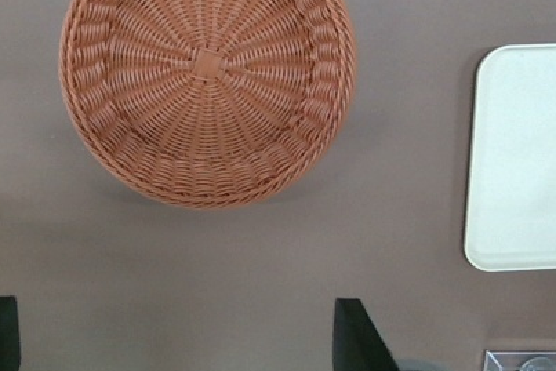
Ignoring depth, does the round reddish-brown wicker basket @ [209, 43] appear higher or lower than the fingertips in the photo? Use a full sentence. The round reddish-brown wicker basket @ [209, 43] is higher in the photo.
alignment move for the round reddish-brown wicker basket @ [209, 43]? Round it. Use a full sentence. To line the gripper up with the round reddish-brown wicker basket, it should move 0 centimetres to the right and 8 centimetres up.
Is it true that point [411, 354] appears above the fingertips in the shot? No.
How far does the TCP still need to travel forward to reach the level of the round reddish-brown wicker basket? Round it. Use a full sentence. Projected onto the approach axis, the distance from the fingertips to the round reddish-brown wicker basket comes to 42 centimetres.
